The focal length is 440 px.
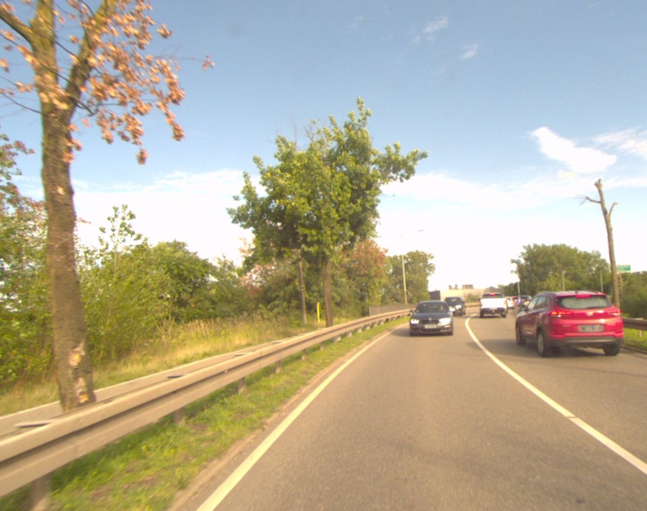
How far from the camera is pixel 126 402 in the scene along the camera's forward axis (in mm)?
8568

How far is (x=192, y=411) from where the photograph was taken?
16.1 feet

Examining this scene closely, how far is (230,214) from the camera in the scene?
15678mm

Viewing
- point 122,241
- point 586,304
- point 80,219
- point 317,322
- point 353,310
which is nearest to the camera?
point 586,304

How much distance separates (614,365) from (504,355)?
9.77 ft

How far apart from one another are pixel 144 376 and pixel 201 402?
6989mm

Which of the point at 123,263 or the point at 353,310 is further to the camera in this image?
the point at 353,310

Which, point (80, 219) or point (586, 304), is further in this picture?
point (80, 219)

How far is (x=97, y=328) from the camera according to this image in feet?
46.1

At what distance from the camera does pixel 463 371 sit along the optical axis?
9.46 m

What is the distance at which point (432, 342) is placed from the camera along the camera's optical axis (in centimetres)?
1542

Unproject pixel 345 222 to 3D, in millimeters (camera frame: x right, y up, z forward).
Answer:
(994, 1278, 18023)

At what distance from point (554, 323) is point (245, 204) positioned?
1049cm

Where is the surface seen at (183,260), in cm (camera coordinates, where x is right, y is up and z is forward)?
(-648, -35, 2256)

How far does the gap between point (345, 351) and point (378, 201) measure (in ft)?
20.6

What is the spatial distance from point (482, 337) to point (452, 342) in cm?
224

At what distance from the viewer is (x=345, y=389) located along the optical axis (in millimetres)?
8169

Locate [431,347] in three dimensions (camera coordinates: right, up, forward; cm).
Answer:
(358, -301, 1395)

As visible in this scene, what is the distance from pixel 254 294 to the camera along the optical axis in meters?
39.2

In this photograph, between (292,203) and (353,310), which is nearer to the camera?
(292,203)

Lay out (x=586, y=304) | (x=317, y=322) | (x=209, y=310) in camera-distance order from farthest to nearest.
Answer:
(x=317, y=322)
(x=209, y=310)
(x=586, y=304)

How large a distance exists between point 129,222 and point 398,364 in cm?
1002

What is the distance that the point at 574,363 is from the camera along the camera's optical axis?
32.0ft
